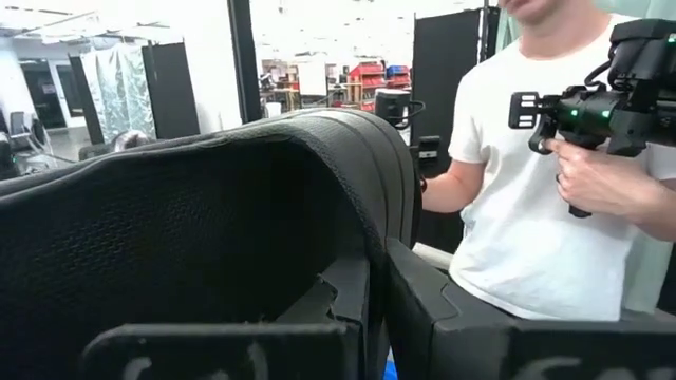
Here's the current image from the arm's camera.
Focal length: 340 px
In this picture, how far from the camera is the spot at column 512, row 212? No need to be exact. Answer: Approximately 62 centimetres.
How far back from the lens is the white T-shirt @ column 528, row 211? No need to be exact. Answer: Approximately 60 centimetres.
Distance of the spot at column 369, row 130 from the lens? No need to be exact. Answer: Approximately 12 centimetres.
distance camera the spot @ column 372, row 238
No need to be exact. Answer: Approximately 9 centimetres.
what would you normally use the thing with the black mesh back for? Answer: sitting on, it looks like a chair
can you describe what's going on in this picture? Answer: a dark gripper is up against a black mesh-covered object that fills much of the foreground. a person stands on the right holding a black handheld device with small green lights. behind them is a bright indoor workspace with black panels and some red and blue items in the distance.
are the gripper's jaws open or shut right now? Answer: closed, or nearly so, on the black fabric
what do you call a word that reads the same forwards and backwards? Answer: it's called a palindrome, like "level".
